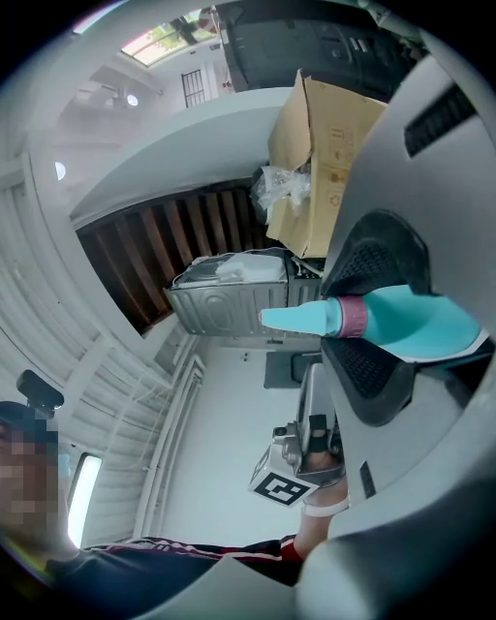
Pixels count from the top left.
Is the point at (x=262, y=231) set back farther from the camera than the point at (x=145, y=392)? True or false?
true
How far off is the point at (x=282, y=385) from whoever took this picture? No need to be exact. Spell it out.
one hundred ninety-three centimetres
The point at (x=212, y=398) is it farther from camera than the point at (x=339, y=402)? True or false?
true
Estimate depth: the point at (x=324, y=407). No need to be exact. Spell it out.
thirteen centimetres
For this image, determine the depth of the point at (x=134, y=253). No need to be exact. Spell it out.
one hundred twenty-four centimetres
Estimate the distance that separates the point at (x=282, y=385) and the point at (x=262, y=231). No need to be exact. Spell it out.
two hundred forty-one centimetres
